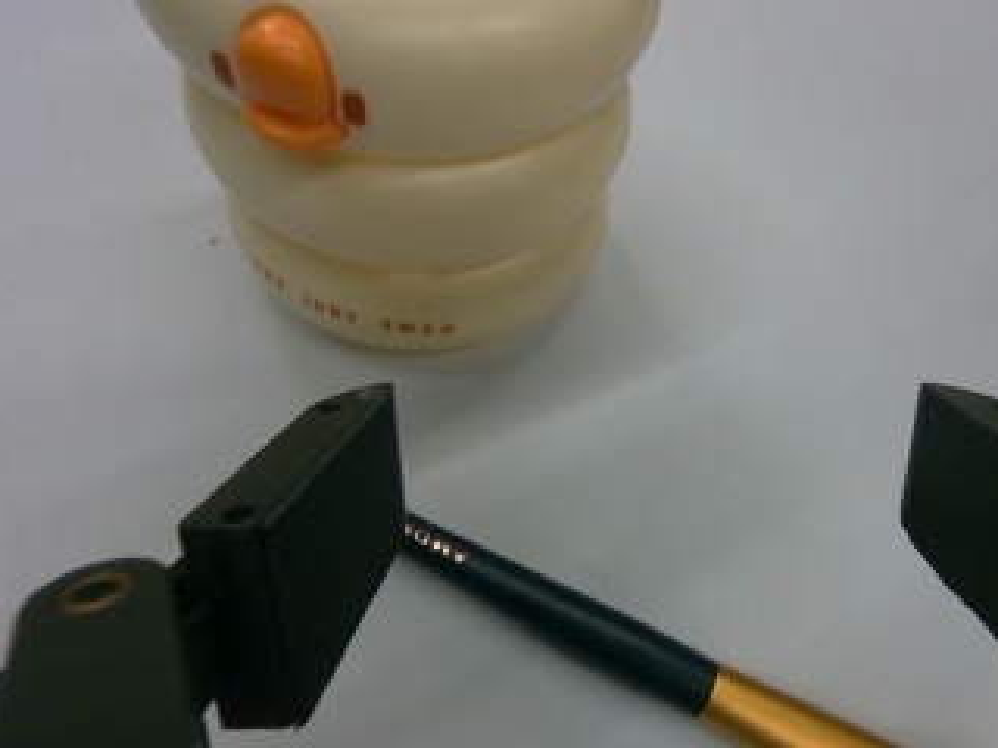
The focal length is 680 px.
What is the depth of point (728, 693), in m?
0.14
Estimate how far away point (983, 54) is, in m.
0.32
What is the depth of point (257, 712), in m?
0.07
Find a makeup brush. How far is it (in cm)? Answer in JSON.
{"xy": [737, 705], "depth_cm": 14.0}
